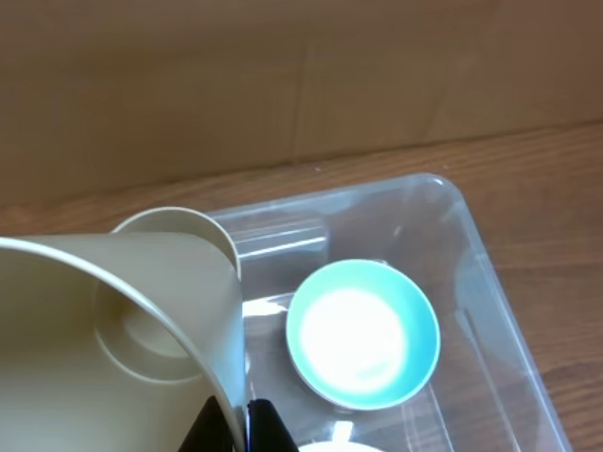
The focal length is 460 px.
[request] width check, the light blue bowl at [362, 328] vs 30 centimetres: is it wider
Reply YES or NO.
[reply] NO
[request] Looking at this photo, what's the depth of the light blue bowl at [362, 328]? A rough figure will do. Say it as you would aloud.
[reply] forty-one centimetres
